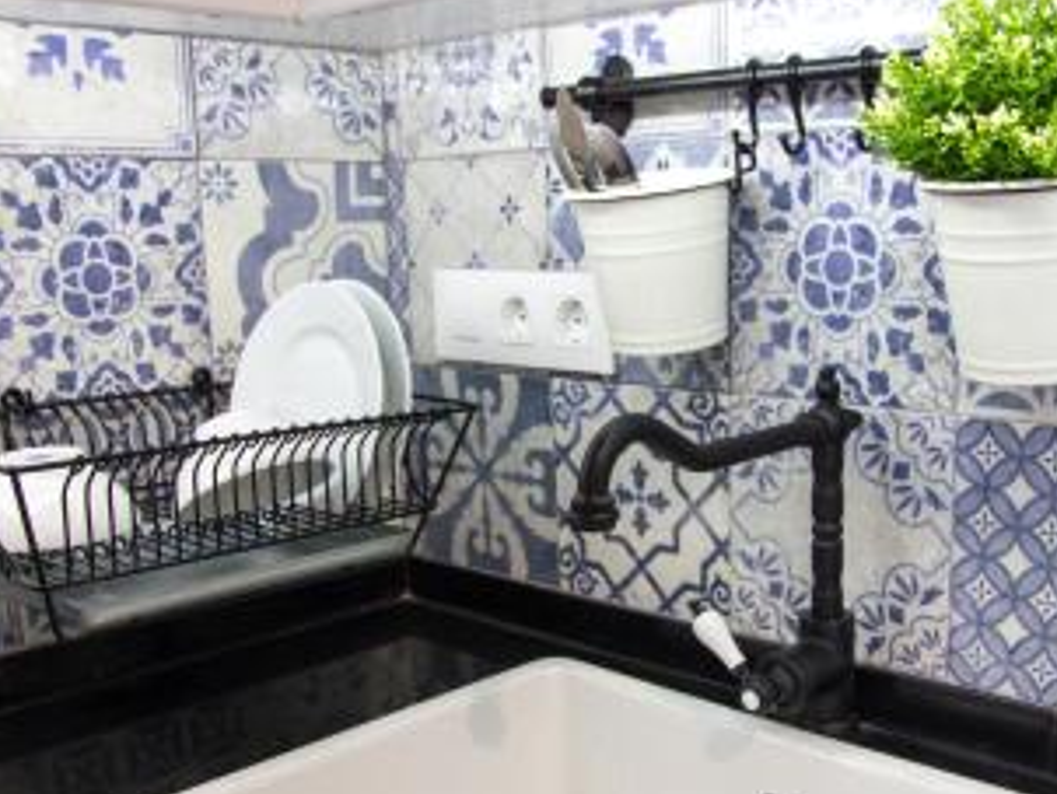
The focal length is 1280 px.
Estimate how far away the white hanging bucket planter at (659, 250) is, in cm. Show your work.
Edge pixels: (649, 173), (648, 356)
Physical size ≈ 14.3 cm
Size in the image = √((649 − 648)² + (356 − 173)²) = 183 px
Distance = focal length × physical size ÷ size in the image = 1280 × 14.3 ÷ 183 = 100.0 cm
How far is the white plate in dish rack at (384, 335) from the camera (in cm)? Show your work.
Edge pixels: (353, 278), (404, 413)
Physical size ≈ 13.3 cm
Size in the image = √((404 − 353)² + (413 − 278)²) = 144 px
Distance = focal length × physical size ÷ size in the image = 1280 × 13.3 ÷ 144 = 118.2 cm
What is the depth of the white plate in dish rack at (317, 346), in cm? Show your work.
Edge pixels: (232, 381), (385, 382)
Physical size ≈ 14.6 cm
Size in the image = √((385 − 232)² + (382 − 381)²) = 153 px
Distance = focal length × physical size ÷ size in the image = 1280 × 14.6 ÷ 153 = 122.1 cm
